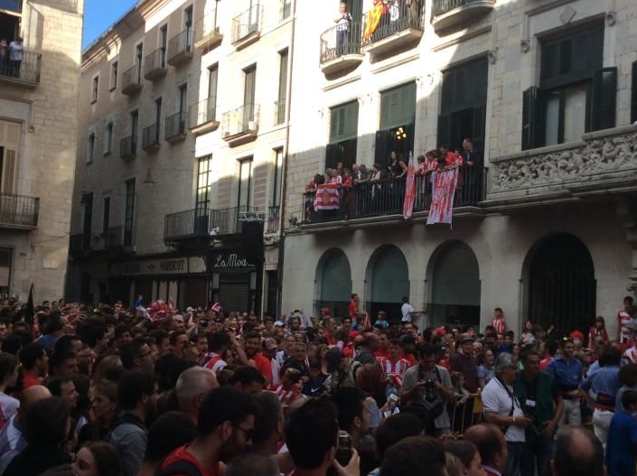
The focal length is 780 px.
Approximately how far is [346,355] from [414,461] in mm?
7110

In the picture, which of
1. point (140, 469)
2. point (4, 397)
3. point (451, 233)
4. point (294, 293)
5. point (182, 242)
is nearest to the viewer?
point (140, 469)

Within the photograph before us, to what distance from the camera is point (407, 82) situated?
2291cm

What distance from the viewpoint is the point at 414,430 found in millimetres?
4465

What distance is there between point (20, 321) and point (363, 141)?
13326 mm

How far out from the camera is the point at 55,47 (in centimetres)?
2940

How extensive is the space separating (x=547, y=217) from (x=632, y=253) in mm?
2442

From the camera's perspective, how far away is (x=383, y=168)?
75.7 feet

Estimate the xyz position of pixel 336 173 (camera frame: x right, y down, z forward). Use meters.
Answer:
(0.56, -1.99, 24.35)

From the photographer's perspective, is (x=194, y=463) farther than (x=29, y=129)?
No

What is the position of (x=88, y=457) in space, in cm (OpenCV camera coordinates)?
(-118, 113, 403)

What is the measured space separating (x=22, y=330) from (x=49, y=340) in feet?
1.29

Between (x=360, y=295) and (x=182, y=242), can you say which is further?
(x=182, y=242)

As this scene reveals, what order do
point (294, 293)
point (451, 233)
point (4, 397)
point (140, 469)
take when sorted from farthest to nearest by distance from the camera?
point (294, 293) > point (451, 233) > point (4, 397) > point (140, 469)

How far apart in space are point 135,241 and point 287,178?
13.8m

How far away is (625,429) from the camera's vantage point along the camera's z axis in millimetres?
8425

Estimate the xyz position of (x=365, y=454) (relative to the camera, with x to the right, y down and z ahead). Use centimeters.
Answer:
(31, 143, 513)

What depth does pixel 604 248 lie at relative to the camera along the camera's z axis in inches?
649

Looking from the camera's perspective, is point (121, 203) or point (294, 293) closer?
point (294, 293)

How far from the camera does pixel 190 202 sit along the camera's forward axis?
34.2m

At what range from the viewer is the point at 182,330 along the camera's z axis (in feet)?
34.2

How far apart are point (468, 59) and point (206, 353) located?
534 inches

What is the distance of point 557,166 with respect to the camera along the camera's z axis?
1662 centimetres
